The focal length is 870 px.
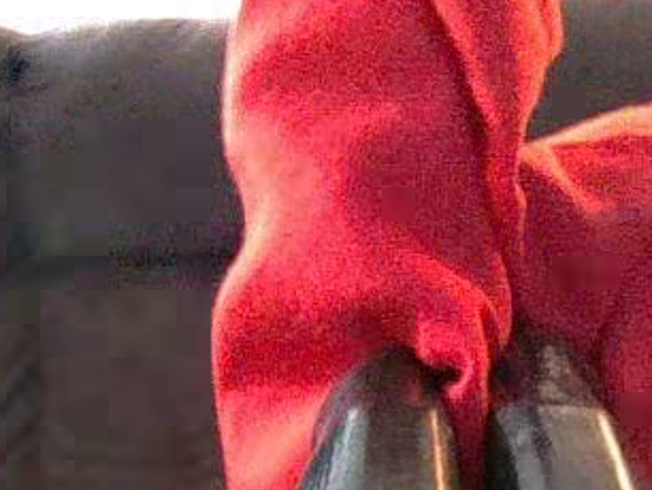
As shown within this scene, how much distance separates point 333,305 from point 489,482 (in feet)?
0.093

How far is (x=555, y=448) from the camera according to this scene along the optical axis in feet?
0.211

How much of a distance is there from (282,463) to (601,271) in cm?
4.4

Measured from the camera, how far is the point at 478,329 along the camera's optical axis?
0.267 feet

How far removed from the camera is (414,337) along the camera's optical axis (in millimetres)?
84

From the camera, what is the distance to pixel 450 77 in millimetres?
92

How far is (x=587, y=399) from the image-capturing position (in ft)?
0.235

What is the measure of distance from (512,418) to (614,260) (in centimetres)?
3.7

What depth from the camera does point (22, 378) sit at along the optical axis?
678 mm

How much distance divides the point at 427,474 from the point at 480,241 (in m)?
0.032

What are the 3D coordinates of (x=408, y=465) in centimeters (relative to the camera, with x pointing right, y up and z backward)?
(0.6, -1.7, -6.4)

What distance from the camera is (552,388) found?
73mm

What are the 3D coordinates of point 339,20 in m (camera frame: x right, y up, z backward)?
(0.002, 0.024, -0.097)

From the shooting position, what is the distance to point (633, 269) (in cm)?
10.0

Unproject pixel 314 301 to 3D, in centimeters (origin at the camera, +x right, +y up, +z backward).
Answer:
(-0.1, -0.6, -9.3)

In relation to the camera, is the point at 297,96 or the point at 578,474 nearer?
the point at 578,474

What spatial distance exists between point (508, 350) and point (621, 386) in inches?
0.75

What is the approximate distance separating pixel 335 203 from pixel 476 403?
2.8cm

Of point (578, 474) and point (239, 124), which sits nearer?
point (578, 474)

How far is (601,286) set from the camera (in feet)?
0.325
